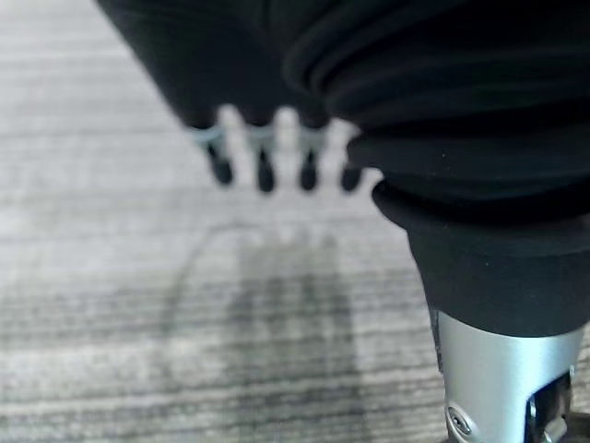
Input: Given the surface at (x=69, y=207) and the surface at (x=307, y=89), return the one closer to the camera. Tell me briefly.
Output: The surface at (x=307, y=89) is nearer the lens.
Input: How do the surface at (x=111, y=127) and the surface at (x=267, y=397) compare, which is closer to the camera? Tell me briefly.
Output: The surface at (x=267, y=397) is closest.
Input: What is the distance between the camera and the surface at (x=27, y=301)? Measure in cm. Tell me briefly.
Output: 23.6 cm from the camera.
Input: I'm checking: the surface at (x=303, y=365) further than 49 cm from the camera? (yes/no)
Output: no
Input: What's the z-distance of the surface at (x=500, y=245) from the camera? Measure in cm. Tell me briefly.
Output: 6.1 cm, roughly.
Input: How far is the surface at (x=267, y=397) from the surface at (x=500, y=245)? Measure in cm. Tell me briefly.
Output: About 19.9 cm apart.
